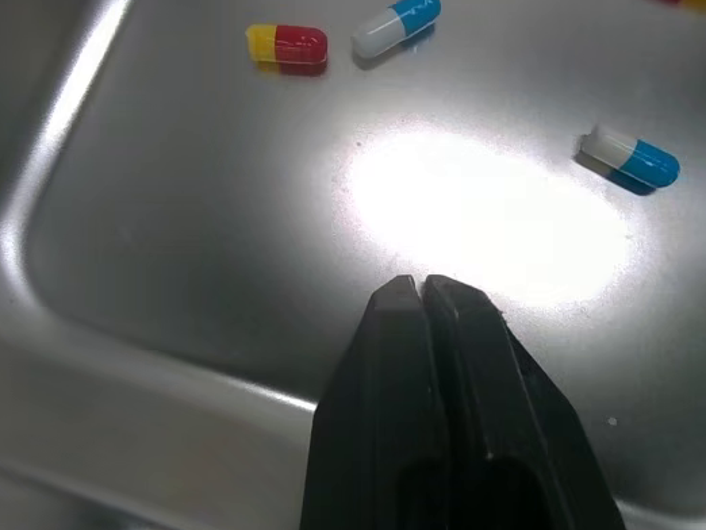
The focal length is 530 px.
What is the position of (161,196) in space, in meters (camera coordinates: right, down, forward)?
(-0.041, -0.015, 0.114)

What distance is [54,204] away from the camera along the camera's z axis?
0.11 m

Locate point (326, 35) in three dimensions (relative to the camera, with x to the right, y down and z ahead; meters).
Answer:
(-0.006, -0.052, 0.119)

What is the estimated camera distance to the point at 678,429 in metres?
0.10

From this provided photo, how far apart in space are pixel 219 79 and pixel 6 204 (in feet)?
0.17

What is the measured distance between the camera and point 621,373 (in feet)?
0.34

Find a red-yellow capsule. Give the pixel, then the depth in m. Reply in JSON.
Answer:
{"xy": [287, 42], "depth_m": 0.111}

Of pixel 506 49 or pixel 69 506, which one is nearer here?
pixel 69 506

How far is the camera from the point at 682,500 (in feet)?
0.32

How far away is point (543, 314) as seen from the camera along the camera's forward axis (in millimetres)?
106

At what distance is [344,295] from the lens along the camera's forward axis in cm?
10.8

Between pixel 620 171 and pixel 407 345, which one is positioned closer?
pixel 407 345

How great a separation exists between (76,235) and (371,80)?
0.07 metres

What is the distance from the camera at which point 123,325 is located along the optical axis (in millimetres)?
109

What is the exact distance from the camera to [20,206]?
113mm

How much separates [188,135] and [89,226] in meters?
0.03

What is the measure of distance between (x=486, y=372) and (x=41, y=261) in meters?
0.09

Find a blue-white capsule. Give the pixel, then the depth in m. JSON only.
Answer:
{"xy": [398, 25], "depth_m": 0.112}
